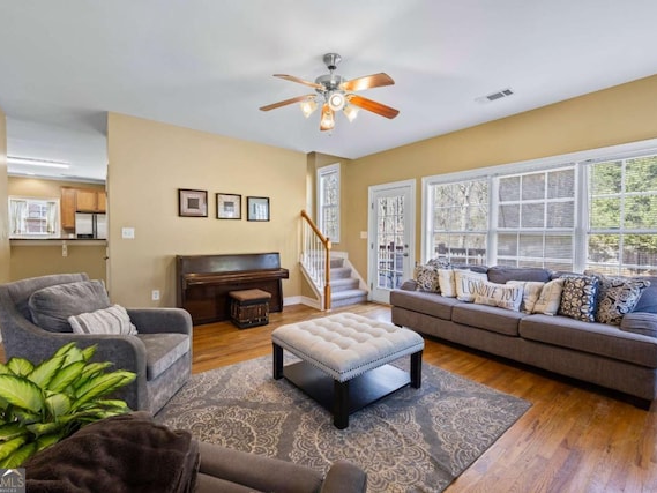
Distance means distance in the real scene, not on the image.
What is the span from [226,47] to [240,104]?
1048mm

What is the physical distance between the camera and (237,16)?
81.3 inches

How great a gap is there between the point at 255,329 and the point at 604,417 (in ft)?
10.8

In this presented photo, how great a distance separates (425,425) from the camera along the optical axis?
200 cm

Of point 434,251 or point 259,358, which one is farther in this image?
point 434,251

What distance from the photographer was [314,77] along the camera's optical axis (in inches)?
114

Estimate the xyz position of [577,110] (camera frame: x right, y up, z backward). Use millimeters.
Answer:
(2576, 1411, -3291)

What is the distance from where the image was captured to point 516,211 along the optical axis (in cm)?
385

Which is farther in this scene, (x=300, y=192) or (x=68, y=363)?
(x=300, y=192)

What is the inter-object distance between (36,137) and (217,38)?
4.19 m

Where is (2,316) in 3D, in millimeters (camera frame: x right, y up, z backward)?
(-1899, -410, -1768)

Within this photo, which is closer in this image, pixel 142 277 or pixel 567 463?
pixel 567 463

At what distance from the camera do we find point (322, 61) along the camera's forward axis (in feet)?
8.51

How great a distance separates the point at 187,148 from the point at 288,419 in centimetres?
369

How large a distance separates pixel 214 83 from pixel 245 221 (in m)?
2.17

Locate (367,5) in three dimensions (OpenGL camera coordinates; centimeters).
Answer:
(25, 153, -198)

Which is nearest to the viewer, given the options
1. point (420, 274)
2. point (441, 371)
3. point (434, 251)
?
point (441, 371)

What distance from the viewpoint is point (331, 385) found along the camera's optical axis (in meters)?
2.30

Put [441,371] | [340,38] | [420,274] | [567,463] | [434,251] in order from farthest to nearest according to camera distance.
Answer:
[434,251] > [420,274] > [441,371] > [340,38] > [567,463]

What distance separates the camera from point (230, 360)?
2.93 meters

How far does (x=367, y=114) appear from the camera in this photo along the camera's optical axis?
376 centimetres

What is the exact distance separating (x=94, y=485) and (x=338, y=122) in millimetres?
4096

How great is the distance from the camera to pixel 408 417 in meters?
2.08
